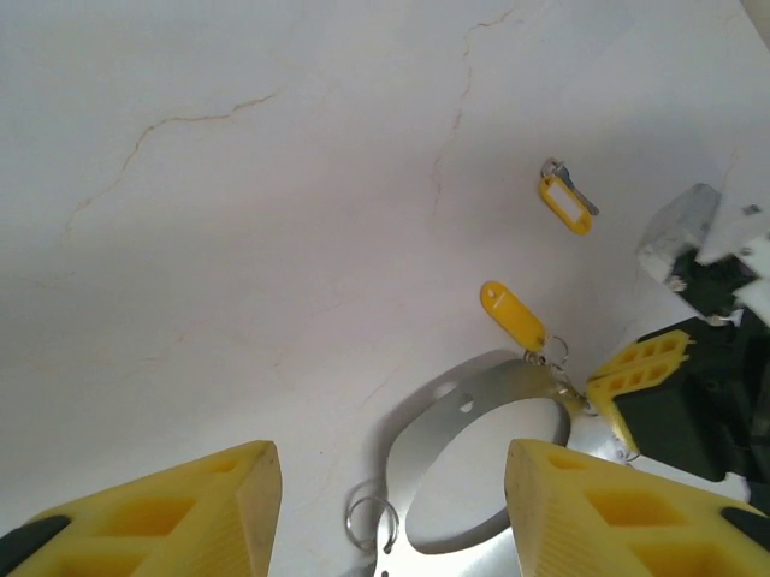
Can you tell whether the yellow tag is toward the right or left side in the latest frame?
right
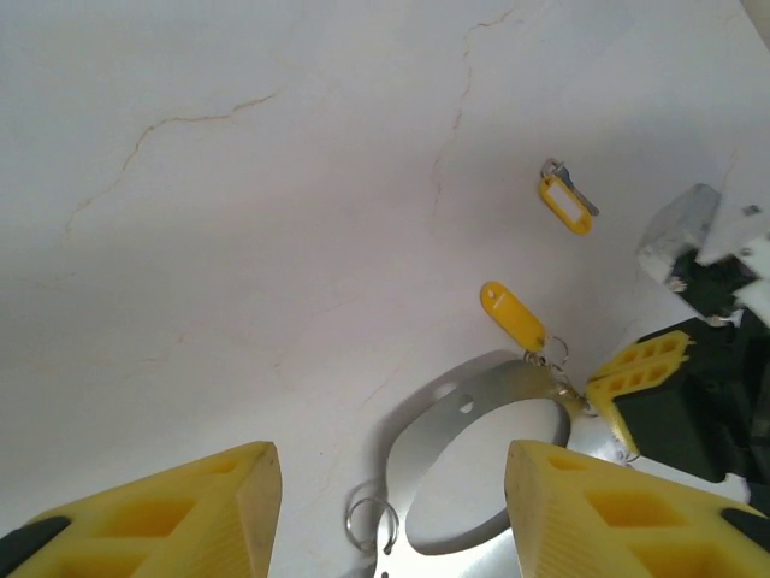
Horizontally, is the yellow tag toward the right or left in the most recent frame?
right
